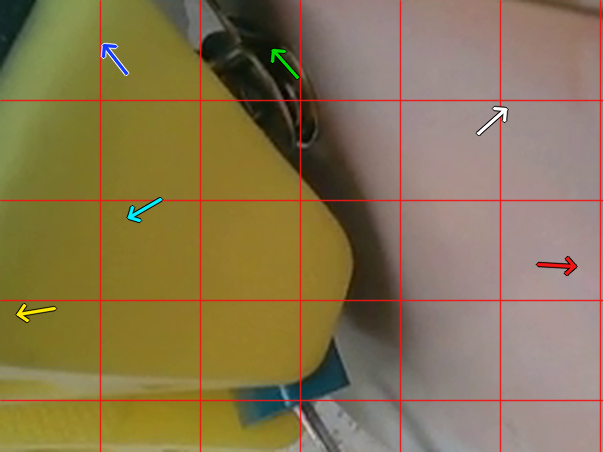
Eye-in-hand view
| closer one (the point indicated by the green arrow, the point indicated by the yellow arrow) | point indicated by the yellow arrow |
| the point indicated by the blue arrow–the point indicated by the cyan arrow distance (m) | 0.013 |
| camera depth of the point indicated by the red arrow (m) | 0.060 |
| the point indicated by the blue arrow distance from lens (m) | 0.069 |
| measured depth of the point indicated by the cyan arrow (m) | 0.071 |
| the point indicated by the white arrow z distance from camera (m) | 0.060 |
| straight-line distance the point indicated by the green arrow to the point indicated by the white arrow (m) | 0.033 |
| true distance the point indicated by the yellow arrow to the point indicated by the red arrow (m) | 0.039 |
